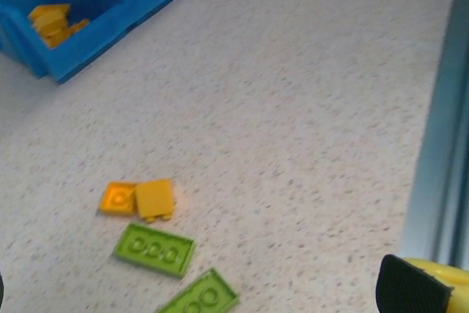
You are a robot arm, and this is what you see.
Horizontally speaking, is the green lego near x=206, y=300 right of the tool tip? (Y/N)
Y.
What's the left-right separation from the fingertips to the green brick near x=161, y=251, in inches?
Left: 0.9 inches.
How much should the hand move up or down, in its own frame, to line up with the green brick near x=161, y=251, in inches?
Down: 6.6 inches.
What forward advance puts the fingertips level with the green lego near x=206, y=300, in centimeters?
14.2 centimeters.
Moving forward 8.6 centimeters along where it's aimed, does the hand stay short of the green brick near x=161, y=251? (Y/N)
Y.
